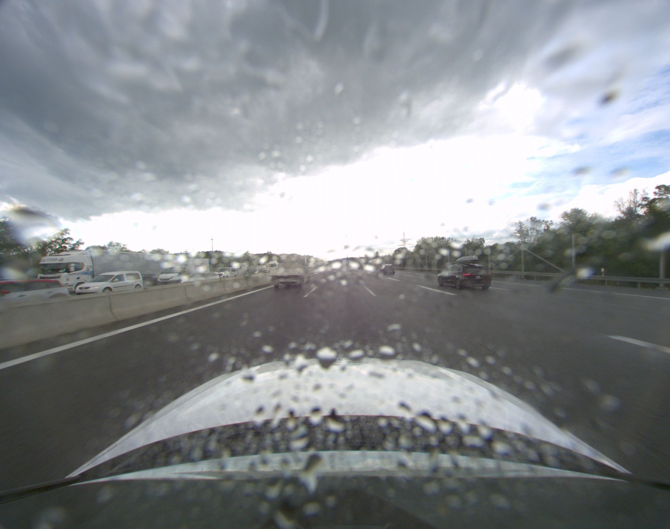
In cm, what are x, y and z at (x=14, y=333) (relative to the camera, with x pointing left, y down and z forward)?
(668, 143, 515)

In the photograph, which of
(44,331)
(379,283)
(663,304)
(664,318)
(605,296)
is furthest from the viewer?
(379,283)

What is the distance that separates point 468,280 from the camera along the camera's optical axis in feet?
45.7

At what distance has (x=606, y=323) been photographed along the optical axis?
236 inches

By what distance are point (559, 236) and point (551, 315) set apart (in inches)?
1955

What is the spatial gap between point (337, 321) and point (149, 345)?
402cm

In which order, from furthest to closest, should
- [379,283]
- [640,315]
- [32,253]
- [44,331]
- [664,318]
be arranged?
[32,253] > [379,283] > [640,315] > [664,318] > [44,331]

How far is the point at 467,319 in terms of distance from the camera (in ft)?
21.9

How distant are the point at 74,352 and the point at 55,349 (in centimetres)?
49

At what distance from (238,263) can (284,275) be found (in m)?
32.1

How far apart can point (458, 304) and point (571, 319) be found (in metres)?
3.09

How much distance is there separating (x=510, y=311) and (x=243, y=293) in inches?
503

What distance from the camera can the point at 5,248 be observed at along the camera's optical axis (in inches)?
2003

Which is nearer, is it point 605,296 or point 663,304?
point 663,304

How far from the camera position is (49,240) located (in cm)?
5468

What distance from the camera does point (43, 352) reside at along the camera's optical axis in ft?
15.1

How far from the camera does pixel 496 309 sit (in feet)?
26.2

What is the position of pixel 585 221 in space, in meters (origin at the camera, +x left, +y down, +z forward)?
(-42.53, -7.09, 43.42)

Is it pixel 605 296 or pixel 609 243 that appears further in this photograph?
pixel 609 243

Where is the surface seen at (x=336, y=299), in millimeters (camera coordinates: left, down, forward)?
(148, 1593, 11200)

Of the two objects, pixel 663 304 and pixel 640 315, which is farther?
pixel 663 304

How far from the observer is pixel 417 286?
17177mm

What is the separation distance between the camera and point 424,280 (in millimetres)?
23651
